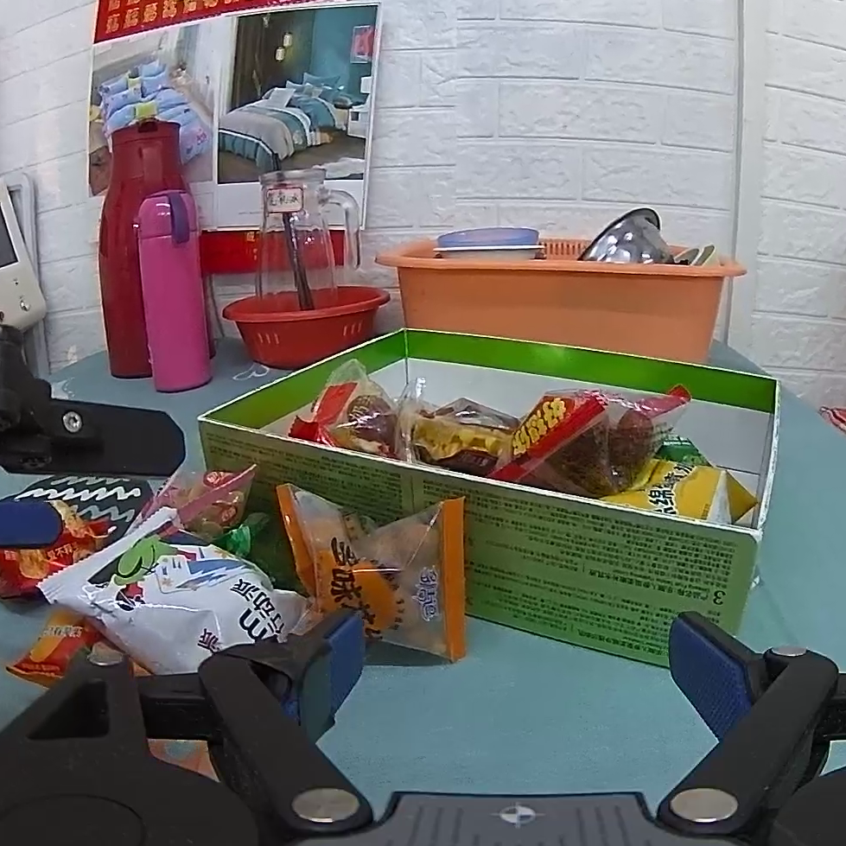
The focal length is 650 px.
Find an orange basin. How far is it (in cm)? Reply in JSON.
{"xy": [560, 298], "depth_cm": 49.8}
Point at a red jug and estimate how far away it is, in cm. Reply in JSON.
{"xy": [124, 289], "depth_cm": 58.6}
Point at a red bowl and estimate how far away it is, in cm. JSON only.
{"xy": [305, 315], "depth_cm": 57.9}
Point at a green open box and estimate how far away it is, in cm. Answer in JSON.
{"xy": [569, 566], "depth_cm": 24.1}
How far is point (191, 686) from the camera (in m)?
0.081
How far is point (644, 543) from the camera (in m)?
0.224
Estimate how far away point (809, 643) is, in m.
0.252
